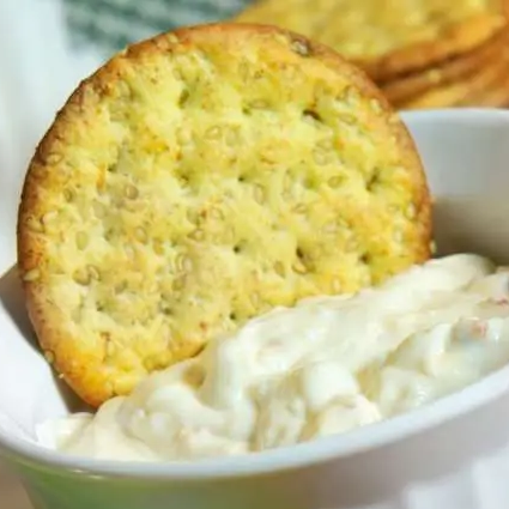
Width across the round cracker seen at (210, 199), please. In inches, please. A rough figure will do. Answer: Approximately 2 inches
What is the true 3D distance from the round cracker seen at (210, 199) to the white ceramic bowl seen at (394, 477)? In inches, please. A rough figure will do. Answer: Approximately 2 inches
